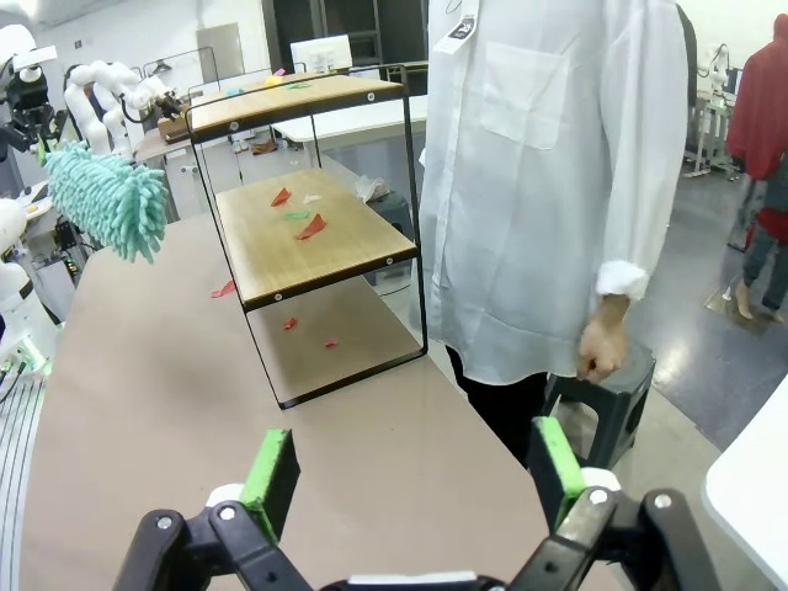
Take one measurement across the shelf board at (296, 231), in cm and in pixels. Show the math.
Physical span ≈ 19.6 cm
Edge pixels: (229, 253), (369, 208)
Apparent span = √((369 - 229)² + (253 - 208)²) = 147 px
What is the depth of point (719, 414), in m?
1.322
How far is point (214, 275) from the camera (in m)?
0.829
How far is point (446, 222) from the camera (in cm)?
65.5
